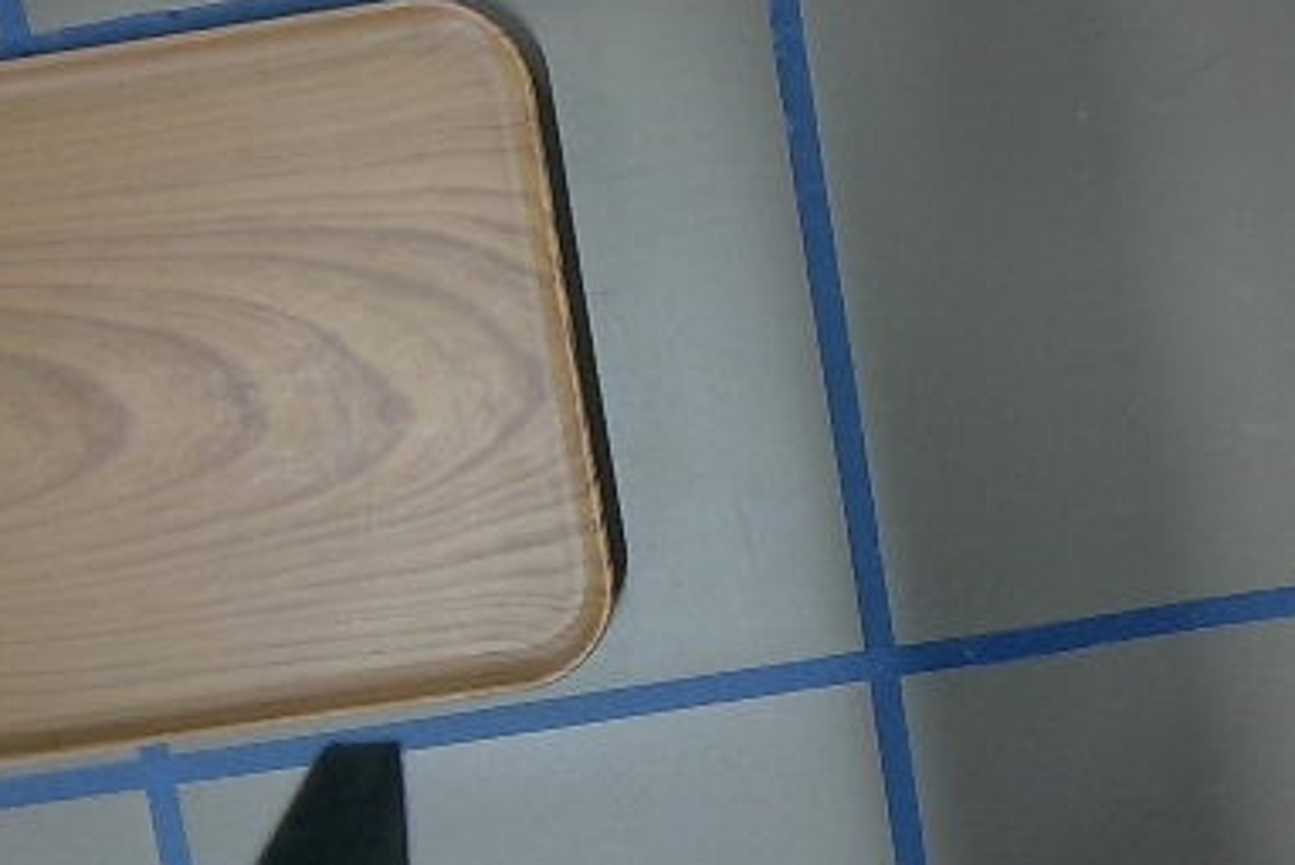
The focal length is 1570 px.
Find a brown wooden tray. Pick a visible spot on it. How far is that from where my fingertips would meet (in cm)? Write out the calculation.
Where the fingertips would meet: pixel (873, 776), depth ≈ 16.0 cm
Brown wooden tray: pixel (120, 395), depth ≈ 50.8 cm
Forward = object depth − fingertip depth = 50.8 − 16.0 = 34.8 cm
Right of the fingertips ≈ -21.6 cm
Down from the fingertips ≈ 0.1 cm
Total distance = √(forward² + right² + down²) = √(34.8² + (-21.6)² + 0.1²) = 41.0 cm
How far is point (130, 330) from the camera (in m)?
0.506
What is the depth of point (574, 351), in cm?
49.9
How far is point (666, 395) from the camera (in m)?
0.509
